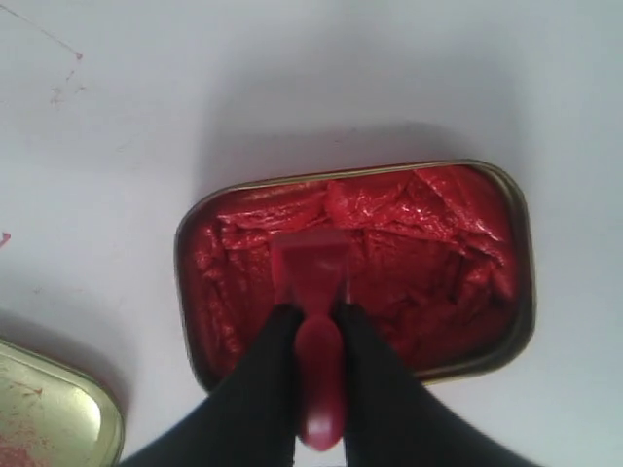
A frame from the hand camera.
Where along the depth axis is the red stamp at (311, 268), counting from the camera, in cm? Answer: That's 12.0 centimetres.
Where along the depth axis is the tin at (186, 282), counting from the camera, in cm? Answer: That's 17.8 centimetres.
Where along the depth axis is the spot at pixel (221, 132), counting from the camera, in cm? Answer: That's 18.7 centimetres.
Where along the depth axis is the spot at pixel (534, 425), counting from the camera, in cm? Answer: That's 21.0 centimetres.
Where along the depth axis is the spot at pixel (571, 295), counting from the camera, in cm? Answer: That's 20.9 centimetres.
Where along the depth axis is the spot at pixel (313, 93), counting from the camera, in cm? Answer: That's 19.0 centimetres.
